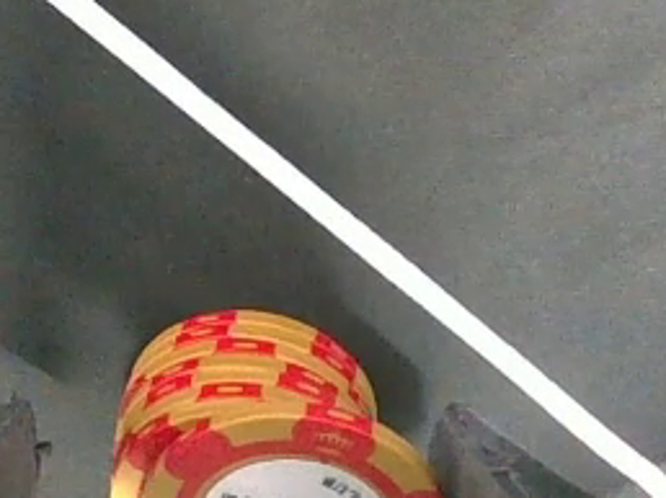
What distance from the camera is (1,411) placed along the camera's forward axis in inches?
5.28

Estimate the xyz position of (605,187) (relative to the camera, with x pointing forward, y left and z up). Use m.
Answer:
(0.137, -0.035, 0.008)

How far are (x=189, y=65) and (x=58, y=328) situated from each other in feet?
0.161

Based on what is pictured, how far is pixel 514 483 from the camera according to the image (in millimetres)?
111

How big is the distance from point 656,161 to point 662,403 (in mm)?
40

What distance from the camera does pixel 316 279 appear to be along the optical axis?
5.79 inches

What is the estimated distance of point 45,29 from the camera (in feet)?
0.424

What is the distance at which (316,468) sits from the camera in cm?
12.7

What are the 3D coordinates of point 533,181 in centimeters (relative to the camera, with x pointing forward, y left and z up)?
(13.7, -2.6, 0.9)

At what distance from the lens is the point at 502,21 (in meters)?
0.126

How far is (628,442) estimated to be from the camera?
0.159 metres

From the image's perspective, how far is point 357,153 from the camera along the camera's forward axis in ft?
0.448

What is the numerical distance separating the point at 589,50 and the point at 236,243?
0.175ft

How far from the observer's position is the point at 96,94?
0.438 ft

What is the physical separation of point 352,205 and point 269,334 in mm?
22

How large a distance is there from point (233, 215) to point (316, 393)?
0.027 meters

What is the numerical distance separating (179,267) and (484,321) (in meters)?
0.045

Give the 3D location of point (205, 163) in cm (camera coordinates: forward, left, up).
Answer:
(13.8, 1.8, 1.2)
